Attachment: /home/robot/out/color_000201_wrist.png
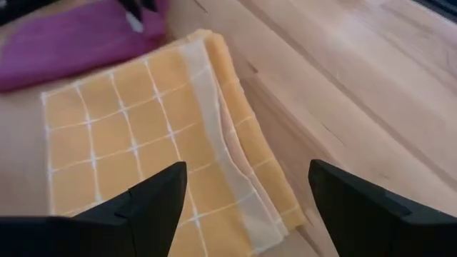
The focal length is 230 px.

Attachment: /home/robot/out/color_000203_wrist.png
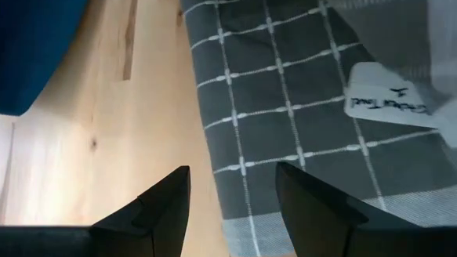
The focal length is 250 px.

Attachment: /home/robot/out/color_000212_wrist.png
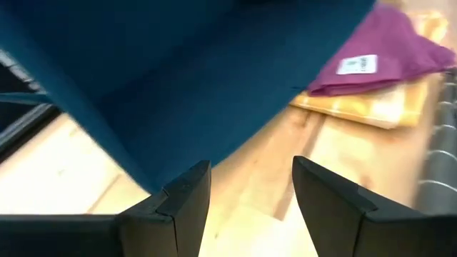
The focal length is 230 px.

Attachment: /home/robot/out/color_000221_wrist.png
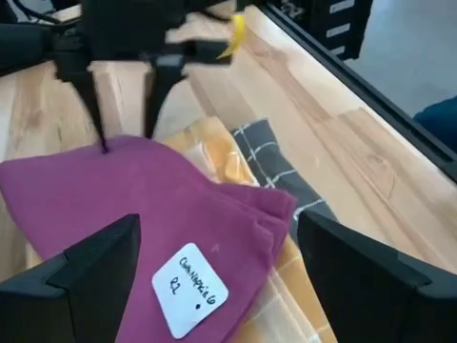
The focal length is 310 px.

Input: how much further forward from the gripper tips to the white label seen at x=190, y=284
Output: About 6.4 cm.
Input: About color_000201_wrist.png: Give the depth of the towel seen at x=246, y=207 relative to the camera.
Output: About 17.2 cm.
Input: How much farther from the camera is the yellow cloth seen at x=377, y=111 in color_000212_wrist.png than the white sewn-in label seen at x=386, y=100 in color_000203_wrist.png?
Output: 8.1 cm.
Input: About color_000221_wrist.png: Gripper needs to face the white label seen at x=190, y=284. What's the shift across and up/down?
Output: Left by 1.2 cm, down by 7.8 cm.
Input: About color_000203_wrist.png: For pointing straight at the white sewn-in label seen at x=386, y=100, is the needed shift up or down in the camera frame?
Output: Up.
